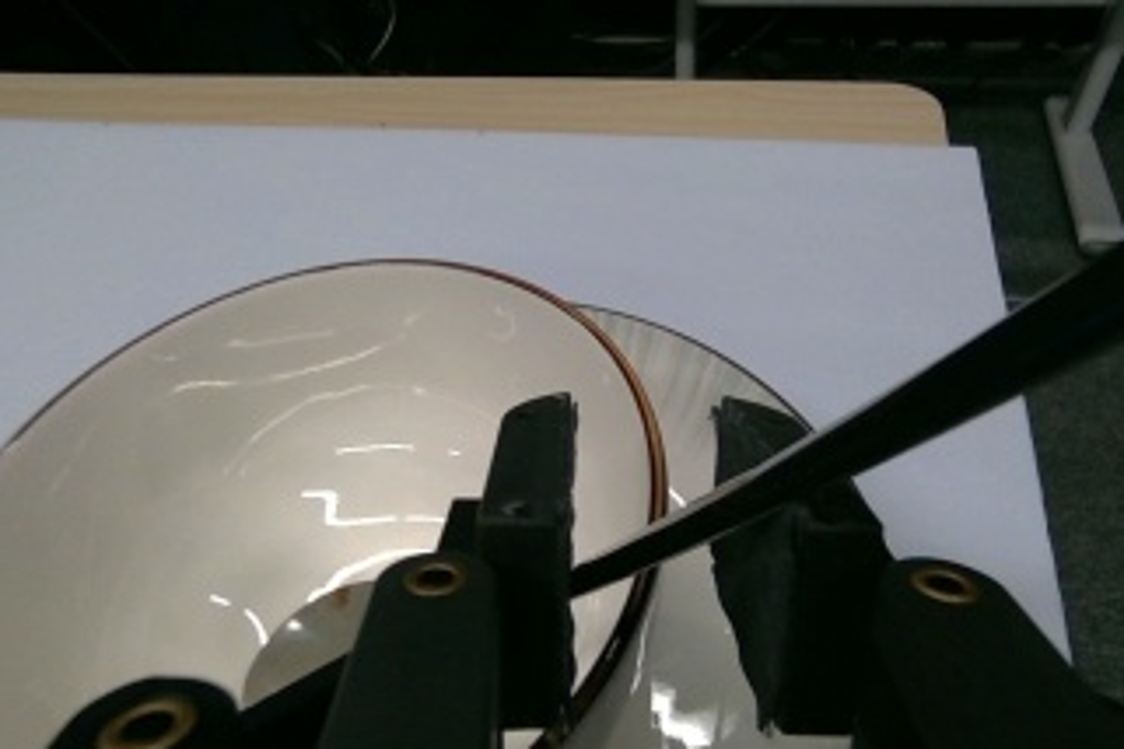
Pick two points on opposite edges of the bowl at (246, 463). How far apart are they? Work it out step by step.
Actual span ≈ 6.7 cm
Edge pixels: (154, 330), (282, 622)
Span in the image = sqrt((282 - 154)^2 + (622 - 330)^2) = 319 px
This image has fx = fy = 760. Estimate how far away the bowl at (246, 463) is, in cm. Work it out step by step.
Depth = focal length * actual span / span in the image = 760 * 6.7 / 319 = 16.0 cm
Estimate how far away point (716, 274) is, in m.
0.247
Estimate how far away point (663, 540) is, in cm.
7.7
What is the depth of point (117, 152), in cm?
35.2
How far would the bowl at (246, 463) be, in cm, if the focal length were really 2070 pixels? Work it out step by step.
Depth = focal length * actual span / span in the image = 2070 * 6.7 / 319 = 43.5 cm
